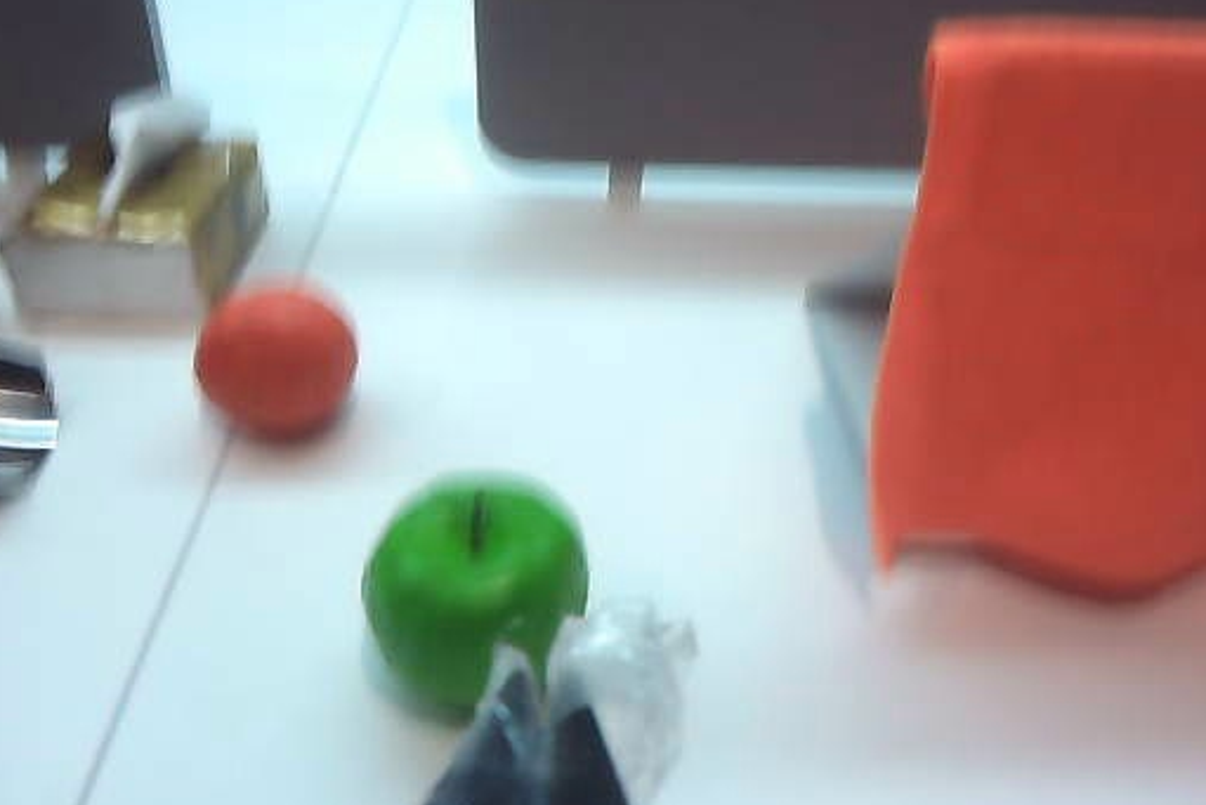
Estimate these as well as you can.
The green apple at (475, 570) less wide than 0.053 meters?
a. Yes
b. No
b. No
